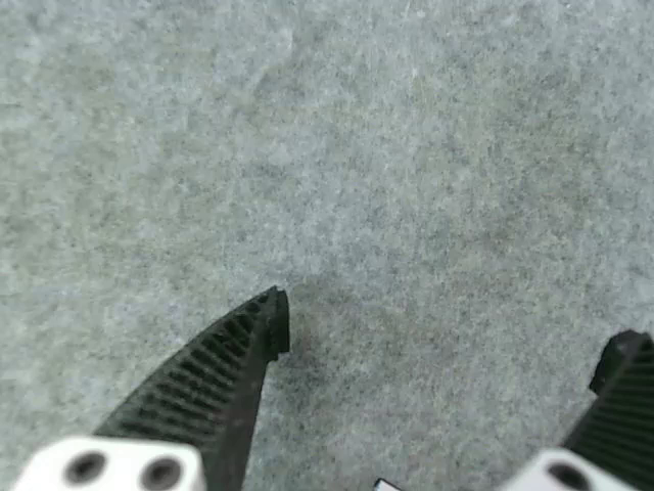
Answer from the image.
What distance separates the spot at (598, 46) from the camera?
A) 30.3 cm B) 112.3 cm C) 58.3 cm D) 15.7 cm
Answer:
D
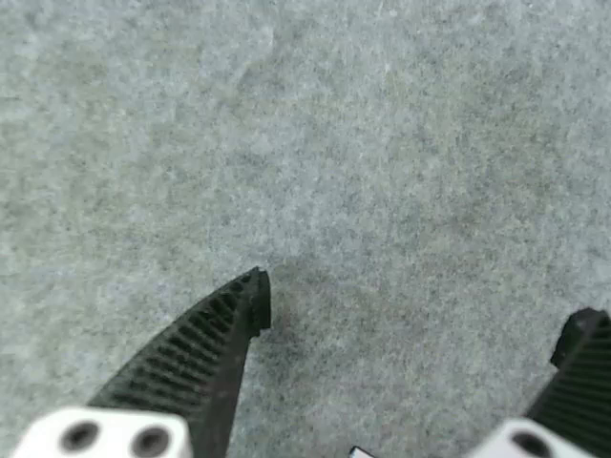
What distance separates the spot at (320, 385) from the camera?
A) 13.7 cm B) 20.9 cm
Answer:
A
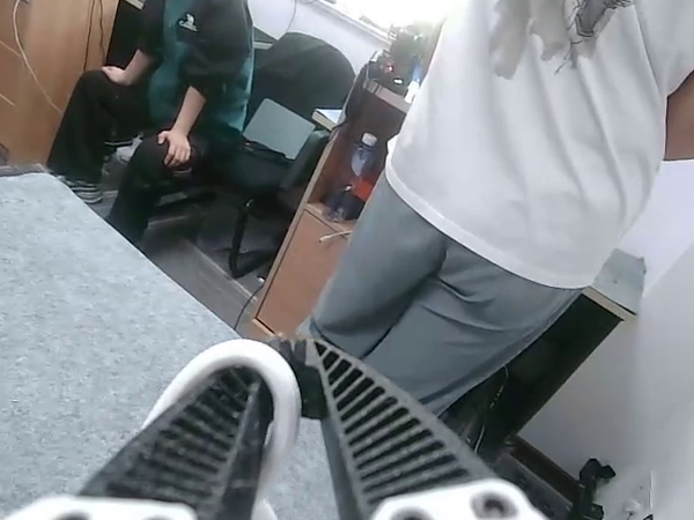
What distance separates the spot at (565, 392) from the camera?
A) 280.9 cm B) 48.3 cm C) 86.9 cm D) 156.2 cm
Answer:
D
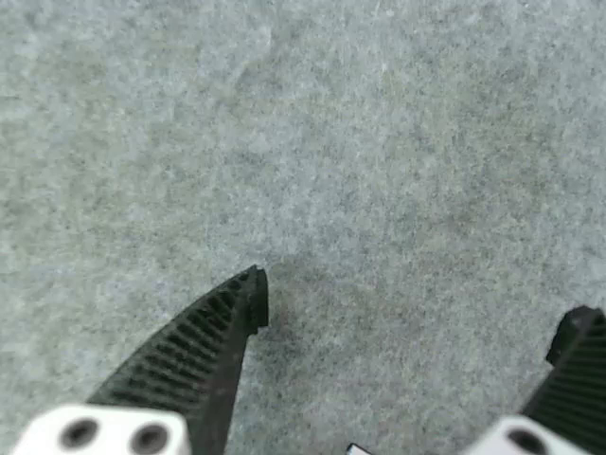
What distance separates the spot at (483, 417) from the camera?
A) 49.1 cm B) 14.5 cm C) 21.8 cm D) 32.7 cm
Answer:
B
